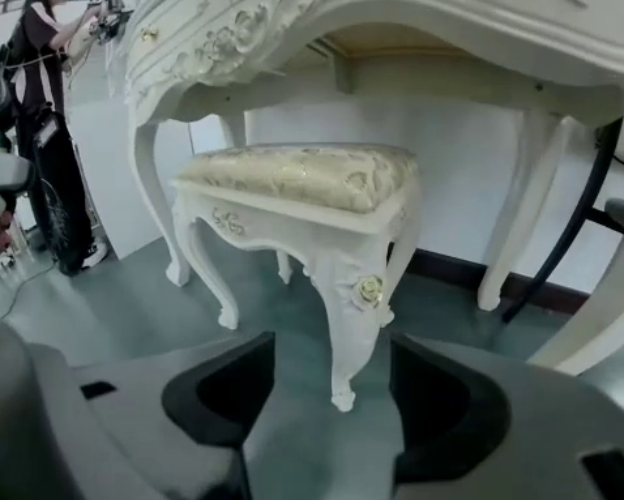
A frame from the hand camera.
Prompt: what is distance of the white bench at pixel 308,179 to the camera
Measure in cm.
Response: About 15.2 centimetres.

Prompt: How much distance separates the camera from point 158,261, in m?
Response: Roughly 0.774 metres.

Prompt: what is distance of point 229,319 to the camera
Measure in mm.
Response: Somewhere near 482 millimetres.

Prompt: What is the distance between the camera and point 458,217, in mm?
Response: Close to 447 millimetres.

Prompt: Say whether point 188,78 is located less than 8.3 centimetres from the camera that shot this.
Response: no

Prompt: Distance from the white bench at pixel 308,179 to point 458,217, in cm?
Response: The distance is about 50.1 centimetres.

